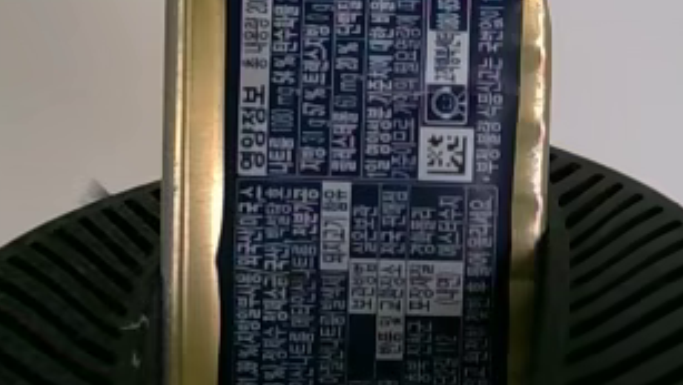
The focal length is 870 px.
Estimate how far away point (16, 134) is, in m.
0.468
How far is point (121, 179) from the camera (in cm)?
53.7
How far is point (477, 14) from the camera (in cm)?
10.6
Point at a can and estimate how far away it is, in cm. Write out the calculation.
Location: (361, 47)
Edge pixels: (162, 223), (540, 230)
Apparent size = √((540 - 162)² + (230 - 223)²) = 378 px
Physical size ≈ 4.6 cm
Depth = focal length × physical size / apparent size = 870 × 4.6 / 378 = 10.6 cm
